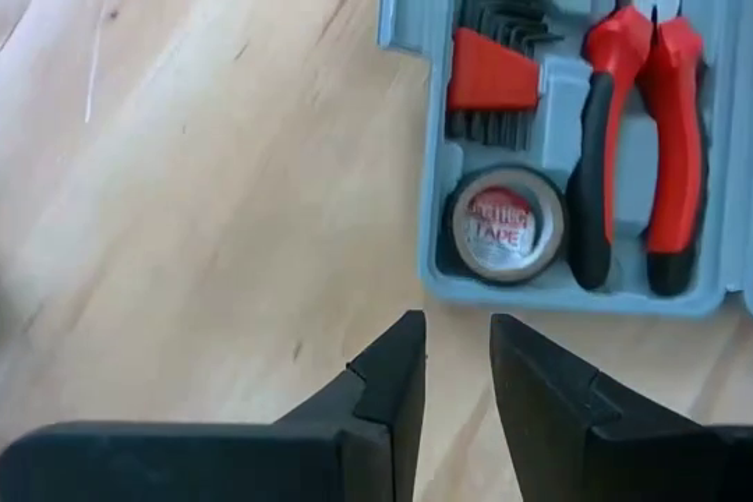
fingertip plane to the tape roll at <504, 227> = 6.7 centimeters
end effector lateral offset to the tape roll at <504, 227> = 2.3 centimeters to the right
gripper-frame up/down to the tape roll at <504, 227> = 0.7 centimeters up
